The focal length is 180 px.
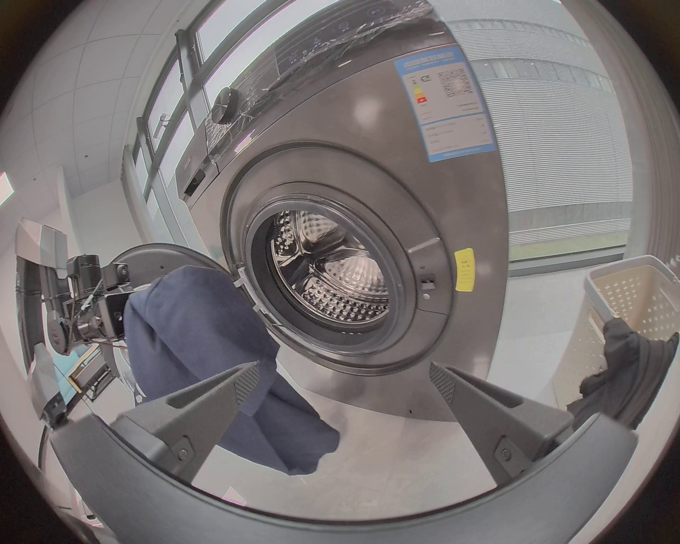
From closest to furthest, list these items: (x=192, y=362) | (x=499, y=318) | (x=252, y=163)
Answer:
(x=192, y=362) < (x=499, y=318) < (x=252, y=163)

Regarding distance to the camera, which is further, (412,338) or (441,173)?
(412,338)

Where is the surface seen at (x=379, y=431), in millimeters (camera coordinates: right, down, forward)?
(111, 463, 421)

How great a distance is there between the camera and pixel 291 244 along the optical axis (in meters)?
0.64

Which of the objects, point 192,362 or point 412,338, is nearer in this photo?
point 192,362

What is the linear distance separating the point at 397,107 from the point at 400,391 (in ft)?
1.61

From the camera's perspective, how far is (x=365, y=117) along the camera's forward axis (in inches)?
5.95

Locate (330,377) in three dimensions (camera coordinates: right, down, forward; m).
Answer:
(-0.027, 0.285, 0.456)

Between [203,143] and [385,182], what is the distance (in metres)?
0.33

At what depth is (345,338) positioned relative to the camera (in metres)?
0.39

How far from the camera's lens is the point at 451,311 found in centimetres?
21.6

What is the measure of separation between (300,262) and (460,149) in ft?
1.86

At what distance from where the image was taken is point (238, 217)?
313 millimetres

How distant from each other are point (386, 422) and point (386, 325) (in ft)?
1.30

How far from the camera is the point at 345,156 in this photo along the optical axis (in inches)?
7.26

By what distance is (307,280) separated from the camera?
0.67 meters

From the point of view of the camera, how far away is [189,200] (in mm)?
351
